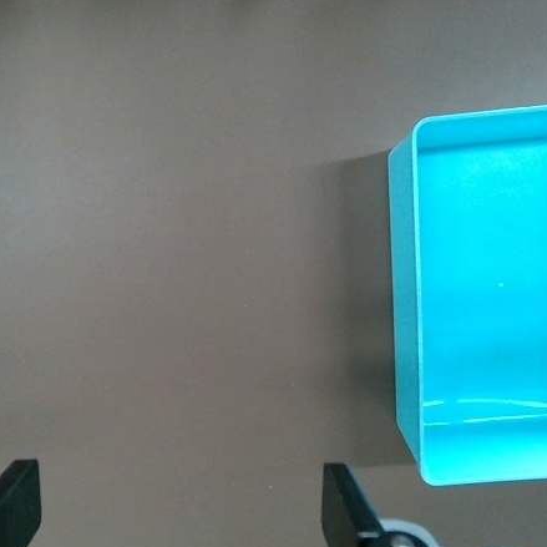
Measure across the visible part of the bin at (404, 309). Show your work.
Real size ≈ 31.8 cm
Opposite edges: (500, 110), (500, 481)
Size in pixels = 481 − 110 = 371 px
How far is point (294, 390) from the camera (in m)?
0.531
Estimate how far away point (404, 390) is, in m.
0.488
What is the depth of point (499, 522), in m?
0.543
